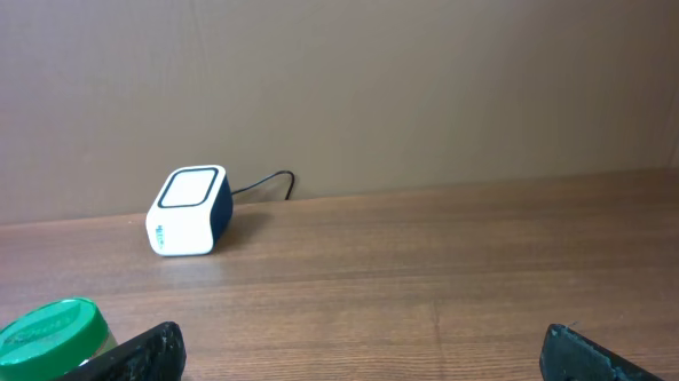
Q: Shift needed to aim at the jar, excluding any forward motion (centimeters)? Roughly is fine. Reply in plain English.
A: Move the gripper 19 cm left and 10 cm down.
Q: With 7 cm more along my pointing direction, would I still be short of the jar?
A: yes
